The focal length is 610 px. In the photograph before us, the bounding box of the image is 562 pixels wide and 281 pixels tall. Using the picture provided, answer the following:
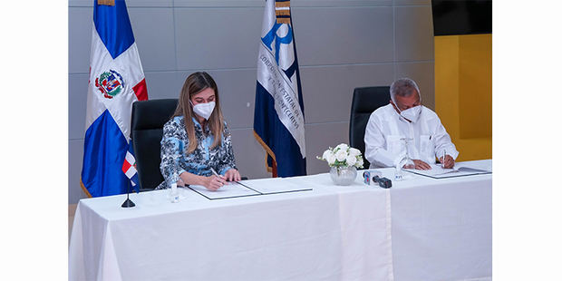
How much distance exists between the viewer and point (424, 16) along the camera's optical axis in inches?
238

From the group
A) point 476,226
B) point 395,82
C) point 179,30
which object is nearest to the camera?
point 476,226

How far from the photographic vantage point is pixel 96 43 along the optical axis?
4.25 m

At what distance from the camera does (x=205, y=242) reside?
2434mm

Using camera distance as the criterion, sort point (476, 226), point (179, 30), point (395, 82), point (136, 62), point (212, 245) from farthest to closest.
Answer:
point (179, 30) > point (136, 62) > point (395, 82) > point (476, 226) > point (212, 245)

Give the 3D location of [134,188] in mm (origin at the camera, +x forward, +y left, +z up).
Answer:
(4348, 1048, -347)

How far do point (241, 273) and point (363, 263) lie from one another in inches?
22.9

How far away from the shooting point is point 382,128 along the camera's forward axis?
375cm

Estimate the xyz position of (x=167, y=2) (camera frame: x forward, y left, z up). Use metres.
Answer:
(5.25, 0.98, 1.19)

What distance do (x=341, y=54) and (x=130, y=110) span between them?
90.9 inches

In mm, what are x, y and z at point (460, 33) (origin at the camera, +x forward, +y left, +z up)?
(5594, -1657, 989)

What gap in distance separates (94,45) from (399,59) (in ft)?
9.96

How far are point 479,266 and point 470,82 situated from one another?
3.71 meters

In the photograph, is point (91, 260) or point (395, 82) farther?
point (395, 82)

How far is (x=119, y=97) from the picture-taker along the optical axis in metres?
4.27

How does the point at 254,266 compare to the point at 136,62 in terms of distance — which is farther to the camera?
the point at 136,62

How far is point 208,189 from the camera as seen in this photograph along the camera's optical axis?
2809 millimetres

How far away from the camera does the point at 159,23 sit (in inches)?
206

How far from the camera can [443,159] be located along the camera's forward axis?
331cm

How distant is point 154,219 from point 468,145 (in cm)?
465

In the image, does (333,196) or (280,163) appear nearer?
(333,196)

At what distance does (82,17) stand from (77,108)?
0.75m

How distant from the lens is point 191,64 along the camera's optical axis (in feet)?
17.6
